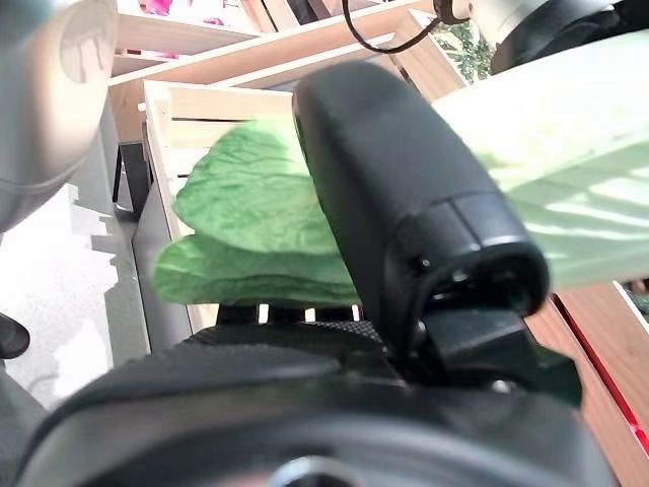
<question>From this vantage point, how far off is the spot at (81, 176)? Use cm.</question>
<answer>78.2 cm.</answer>
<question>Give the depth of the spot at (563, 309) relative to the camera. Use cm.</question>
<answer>39.9 cm.</answer>
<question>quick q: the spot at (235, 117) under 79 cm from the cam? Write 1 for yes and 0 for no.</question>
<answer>1</answer>
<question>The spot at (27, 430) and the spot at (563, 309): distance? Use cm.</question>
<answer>85.4 cm.</answer>
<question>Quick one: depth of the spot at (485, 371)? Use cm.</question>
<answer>5.5 cm.</answer>
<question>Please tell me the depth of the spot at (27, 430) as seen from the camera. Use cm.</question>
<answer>50.7 cm.</answer>
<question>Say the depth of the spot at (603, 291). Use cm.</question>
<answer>35.6 cm.</answer>
